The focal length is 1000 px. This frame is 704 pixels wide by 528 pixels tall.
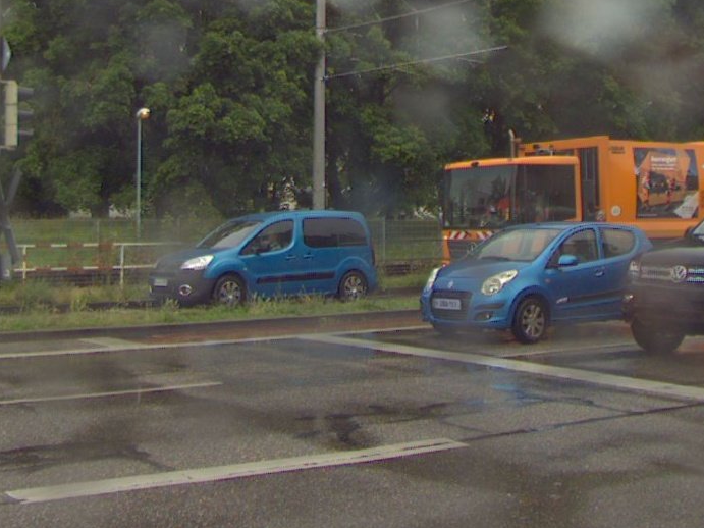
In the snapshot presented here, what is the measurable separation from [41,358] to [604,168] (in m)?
13.7

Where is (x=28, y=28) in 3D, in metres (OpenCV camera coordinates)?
(-11.99, -8.41, 35.63)

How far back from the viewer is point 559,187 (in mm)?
21228

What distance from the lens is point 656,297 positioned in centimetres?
1104

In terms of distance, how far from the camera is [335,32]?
35.1 m

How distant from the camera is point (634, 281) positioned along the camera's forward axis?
11191 millimetres

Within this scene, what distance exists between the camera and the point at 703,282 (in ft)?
35.5

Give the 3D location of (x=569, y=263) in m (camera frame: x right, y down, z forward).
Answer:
(2.70, -0.03, 13.24)

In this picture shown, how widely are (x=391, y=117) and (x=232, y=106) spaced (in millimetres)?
7687

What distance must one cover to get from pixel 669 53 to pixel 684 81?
4.73ft

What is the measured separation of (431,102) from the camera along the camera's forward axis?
39.7 metres

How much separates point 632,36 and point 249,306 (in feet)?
110

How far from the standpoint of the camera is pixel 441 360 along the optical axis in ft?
42.7

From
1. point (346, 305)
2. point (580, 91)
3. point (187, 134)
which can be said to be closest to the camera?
point (346, 305)

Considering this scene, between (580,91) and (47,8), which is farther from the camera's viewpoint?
(580,91)

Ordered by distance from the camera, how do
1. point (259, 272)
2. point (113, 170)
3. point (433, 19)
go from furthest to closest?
point (433, 19)
point (113, 170)
point (259, 272)

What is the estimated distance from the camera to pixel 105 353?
13599 millimetres

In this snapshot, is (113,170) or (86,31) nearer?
(113,170)

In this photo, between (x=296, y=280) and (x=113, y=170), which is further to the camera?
(x=113, y=170)

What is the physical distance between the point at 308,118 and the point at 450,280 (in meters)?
25.3

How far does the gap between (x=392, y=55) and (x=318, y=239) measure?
20.1 metres

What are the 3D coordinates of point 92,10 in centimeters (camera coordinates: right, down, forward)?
(-954, -892, 3554)

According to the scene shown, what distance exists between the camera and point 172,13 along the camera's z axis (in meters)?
32.7
